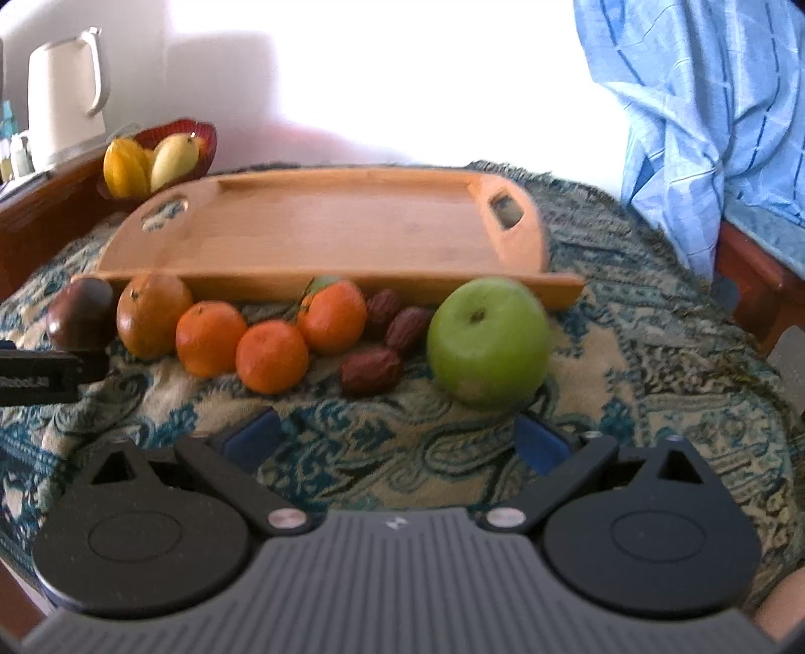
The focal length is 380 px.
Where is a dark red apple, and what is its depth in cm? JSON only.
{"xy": [81, 318], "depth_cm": 17.7}
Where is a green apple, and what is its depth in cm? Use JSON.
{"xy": [488, 342], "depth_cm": 15.1}
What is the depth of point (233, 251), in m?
0.28
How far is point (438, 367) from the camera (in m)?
0.17
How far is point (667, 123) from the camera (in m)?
0.40
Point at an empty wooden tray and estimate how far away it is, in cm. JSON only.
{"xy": [342, 227], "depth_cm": 31.6}
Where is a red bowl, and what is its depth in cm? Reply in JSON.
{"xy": [207, 136], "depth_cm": 51.3}
